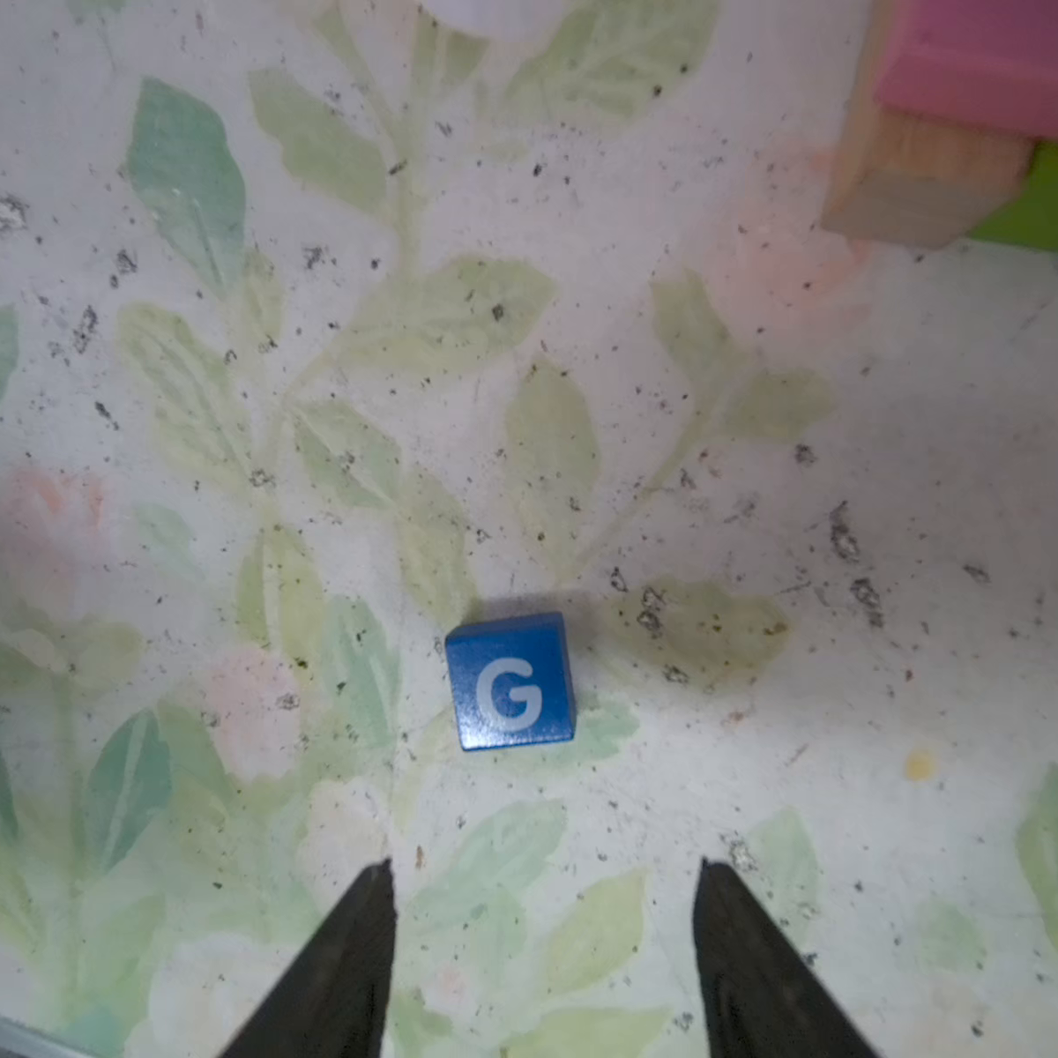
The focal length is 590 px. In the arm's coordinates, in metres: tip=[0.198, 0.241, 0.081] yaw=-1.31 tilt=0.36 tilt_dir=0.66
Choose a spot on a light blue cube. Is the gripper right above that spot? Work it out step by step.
Light blue cube: pixel (511, 681)
Going straight down, the gripper lands at: (573, 739)
Gap right in the picture ≈ -0.015 m
Gap up in the picture ≈ 0.014 m
Picture right, in the arm's axes = (cos(yaw), sin(yaw)) = (cos(-1.31), sin(-1.31)) = (0.258, -0.966)
Picture up, in the arm's axes = (-sin(yaw), cos(yaw)) = (0.966, 0.258)
Move = gap right * picture right + gap up * picture up = -0.015 * (0.258, -0.966) + 0.014 * (0.966, 0.258) = (0.010, 0.018) m
New position = tip + move = (0.198, 0.241) + (0.010, 0.018) = (0.208, 0.259) m
Length of the move = sqrt(0.010^2 + 0.018^2) = 0.021 m
Lined up (within 0.02 m)? 0.021 >= 0.02, so no
